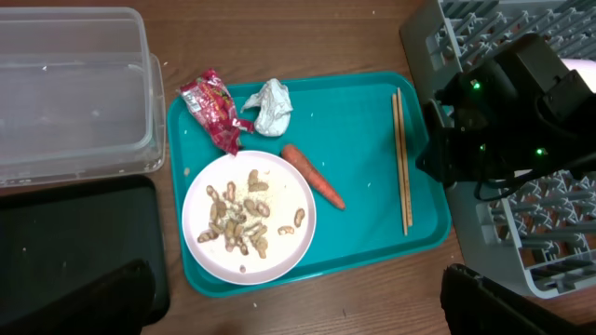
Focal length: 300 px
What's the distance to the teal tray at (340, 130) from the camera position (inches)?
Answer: About 19.7 inches
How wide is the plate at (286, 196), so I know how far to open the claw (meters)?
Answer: About 0.186 meters
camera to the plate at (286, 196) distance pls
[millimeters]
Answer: About 452 millimeters
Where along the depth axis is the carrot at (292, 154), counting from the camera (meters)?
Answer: About 0.449 meters
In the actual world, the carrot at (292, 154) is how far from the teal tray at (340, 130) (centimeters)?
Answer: About 10.1 centimeters
